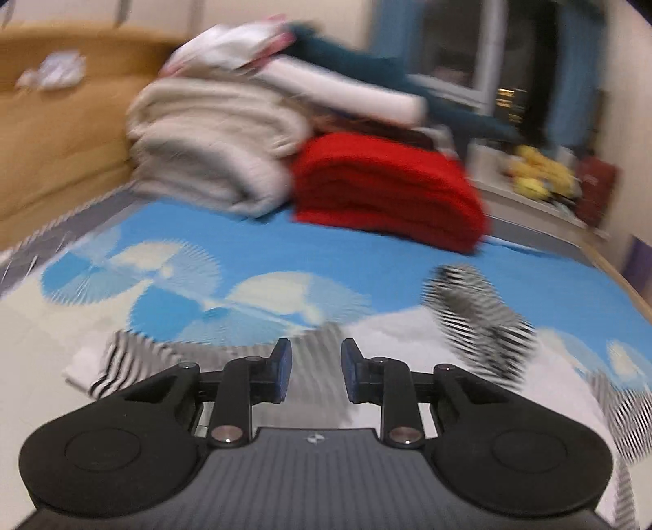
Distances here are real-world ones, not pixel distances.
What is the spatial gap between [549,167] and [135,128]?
5.494 ft

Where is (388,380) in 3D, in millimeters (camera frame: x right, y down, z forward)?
(21, 34, 86)

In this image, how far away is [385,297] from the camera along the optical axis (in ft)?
1.719

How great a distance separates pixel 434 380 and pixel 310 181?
71.2 centimetres

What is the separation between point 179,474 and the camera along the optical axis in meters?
0.043

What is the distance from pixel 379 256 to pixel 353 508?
621 mm

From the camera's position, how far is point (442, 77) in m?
1.540

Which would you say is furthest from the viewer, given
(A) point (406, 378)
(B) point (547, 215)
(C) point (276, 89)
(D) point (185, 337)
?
(B) point (547, 215)

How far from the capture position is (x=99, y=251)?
1.849 ft

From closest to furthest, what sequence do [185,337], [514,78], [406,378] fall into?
1. [406,378]
2. [185,337]
3. [514,78]

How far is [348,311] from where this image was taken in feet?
1.594

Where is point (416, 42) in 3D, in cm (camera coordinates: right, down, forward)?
(62.5, -145.9, 145.8)

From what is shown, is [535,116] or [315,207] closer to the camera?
[315,207]

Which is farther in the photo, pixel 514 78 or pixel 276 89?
pixel 514 78

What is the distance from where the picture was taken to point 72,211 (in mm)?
686

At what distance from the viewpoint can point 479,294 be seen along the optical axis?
504 millimetres

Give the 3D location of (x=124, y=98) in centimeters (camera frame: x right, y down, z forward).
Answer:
(-65.9, -57.9, 73.9)

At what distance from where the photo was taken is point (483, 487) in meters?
0.038

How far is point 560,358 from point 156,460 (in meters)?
0.580

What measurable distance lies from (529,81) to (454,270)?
1869 mm

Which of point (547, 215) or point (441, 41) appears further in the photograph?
point (441, 41)

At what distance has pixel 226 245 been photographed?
0.632m

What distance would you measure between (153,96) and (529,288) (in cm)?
118.2
